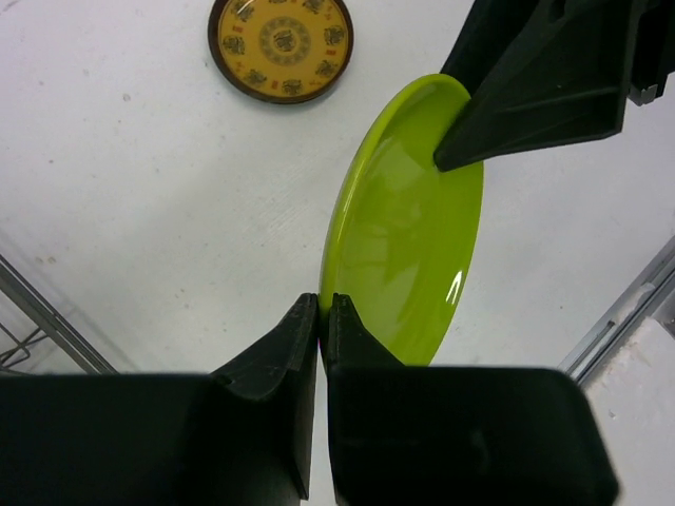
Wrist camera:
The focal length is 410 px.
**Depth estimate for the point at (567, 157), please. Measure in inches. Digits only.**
19.2

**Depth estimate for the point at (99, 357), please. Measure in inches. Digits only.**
15.5

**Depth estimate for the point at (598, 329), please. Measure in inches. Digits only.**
18.8

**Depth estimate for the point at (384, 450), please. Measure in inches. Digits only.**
1.2

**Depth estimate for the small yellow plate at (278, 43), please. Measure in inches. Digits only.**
17.2

